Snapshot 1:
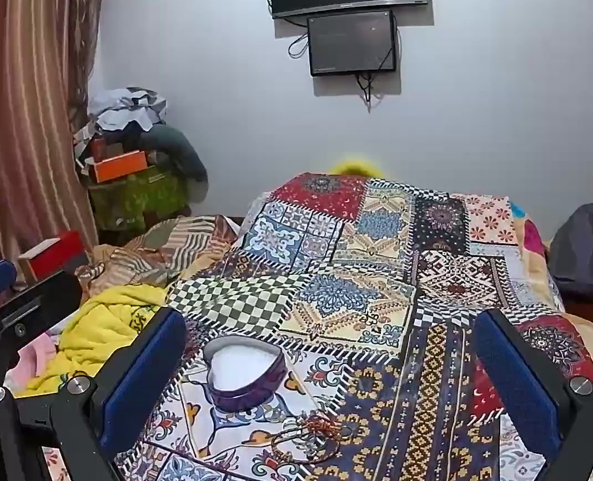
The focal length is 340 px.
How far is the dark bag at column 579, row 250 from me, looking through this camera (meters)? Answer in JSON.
{"answer_m": 1.15}

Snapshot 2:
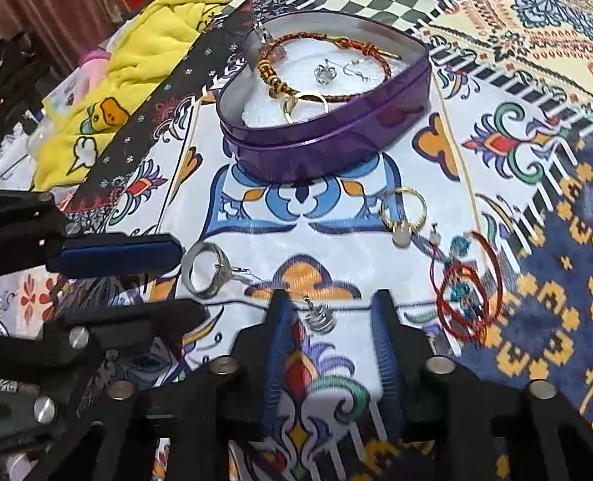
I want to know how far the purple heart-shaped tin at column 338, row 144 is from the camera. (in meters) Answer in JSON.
{"answer_m": 0.14}

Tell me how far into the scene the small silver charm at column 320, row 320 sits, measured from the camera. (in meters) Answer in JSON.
{"answer_m": 0.12}

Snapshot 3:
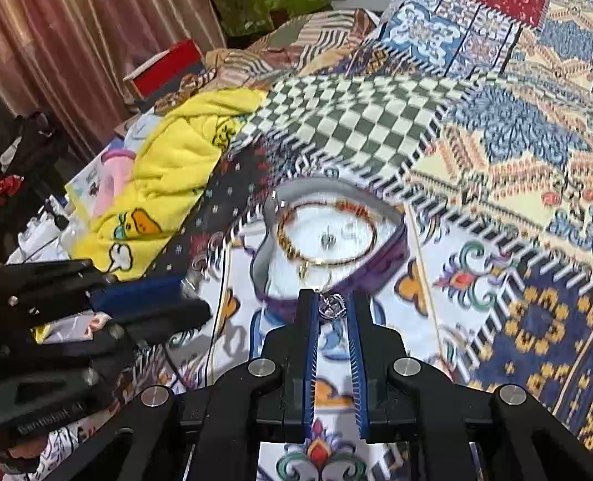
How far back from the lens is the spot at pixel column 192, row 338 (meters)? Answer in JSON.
{"answer_m": 0.23}

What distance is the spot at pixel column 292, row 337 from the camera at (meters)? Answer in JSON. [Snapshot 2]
{"answer_m": 0.12}

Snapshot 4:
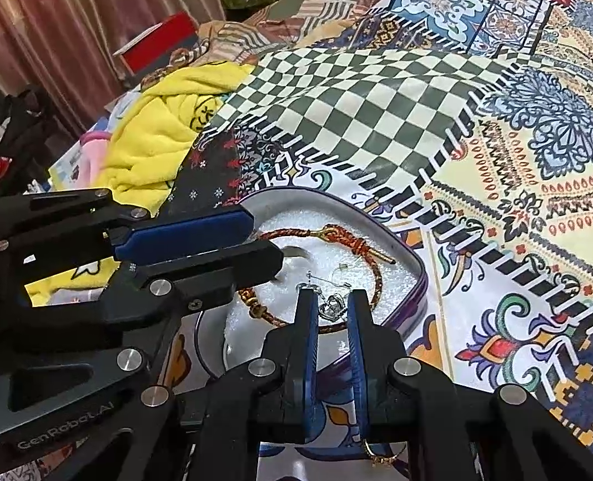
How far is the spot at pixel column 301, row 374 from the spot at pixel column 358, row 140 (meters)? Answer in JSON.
{"answer_m": 0.16}

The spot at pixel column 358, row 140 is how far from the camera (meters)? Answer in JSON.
{"answer_m": 0.21}

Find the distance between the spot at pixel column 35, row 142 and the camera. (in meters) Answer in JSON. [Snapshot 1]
{"answer_m": 1.45}

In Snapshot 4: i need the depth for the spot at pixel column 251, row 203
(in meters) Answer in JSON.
{"answer_m": 0.17}

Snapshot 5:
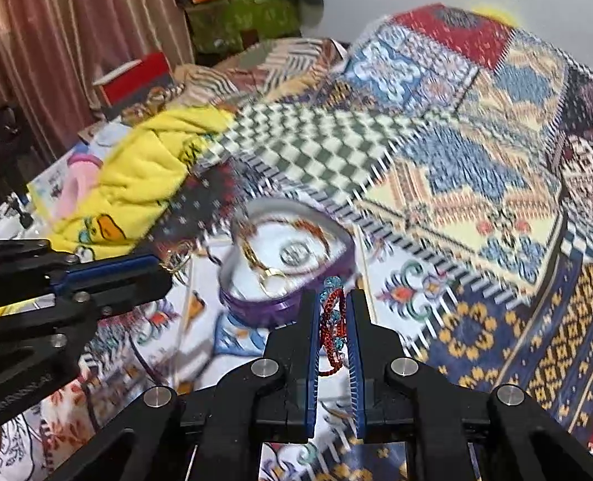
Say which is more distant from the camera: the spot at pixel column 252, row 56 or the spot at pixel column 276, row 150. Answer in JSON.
{"answer": "spot at pixel column 252, row 56"}

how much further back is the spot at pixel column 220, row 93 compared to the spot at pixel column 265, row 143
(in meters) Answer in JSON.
{"answer_m": 0.50}

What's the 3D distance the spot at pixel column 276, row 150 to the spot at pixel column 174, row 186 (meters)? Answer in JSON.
{"answer_m": 0.22}

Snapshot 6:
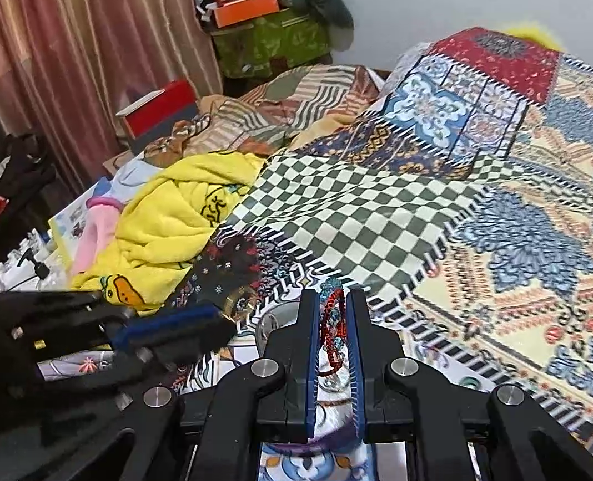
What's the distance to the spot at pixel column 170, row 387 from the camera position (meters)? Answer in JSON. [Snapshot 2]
{"answer_m": 0.08}

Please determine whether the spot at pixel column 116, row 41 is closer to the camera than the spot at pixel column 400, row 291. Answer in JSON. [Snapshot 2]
{"answer": false}

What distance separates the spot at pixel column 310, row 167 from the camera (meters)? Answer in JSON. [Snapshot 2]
{"answer_m": 0.14}

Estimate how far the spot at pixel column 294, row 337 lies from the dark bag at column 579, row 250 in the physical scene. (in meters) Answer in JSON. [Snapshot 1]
{"answer_m": 1.44}

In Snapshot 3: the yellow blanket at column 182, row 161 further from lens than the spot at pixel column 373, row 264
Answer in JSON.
{"answer": true}

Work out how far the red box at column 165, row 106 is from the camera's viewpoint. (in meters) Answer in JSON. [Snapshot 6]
{"answer_m": 1.08}

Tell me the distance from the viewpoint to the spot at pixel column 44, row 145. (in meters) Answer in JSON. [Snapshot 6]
{"answer_m": 1.21}

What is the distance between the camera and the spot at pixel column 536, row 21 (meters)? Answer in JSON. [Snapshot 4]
{"answer_m": 0.32}

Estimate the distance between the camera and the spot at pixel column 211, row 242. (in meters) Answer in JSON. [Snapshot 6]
{"answer_m": 0.38}

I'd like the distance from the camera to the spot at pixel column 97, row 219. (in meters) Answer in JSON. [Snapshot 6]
{"answer_m": 0.63}

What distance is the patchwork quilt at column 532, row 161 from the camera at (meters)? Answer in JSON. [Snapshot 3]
{"answer_m": 0.20}

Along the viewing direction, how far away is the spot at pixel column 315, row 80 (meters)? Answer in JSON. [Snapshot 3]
{"answer_m": 0.41}

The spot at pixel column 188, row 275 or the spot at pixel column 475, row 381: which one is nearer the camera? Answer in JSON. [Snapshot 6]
{"answer": "spot at pixel column 475, row 381"}

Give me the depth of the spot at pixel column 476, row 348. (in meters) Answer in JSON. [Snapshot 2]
{"answer_m": 0.11}

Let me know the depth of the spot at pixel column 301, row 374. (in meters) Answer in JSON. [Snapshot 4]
{"answer_m": 0.08}

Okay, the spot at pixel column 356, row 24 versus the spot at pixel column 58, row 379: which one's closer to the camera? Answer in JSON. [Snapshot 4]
{"answer": "spot at pixel column 58, row 379"}

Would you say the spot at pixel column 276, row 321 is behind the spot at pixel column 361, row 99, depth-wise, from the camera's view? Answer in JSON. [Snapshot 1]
{"answer": false}

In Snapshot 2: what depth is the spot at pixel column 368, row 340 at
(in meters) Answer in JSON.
{"answer_m": 0.12}

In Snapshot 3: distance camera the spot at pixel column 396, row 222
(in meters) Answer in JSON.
{"answer_m": 0.21}

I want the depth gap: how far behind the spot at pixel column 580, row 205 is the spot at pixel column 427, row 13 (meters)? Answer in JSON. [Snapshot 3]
{"answer_m": 0.28}

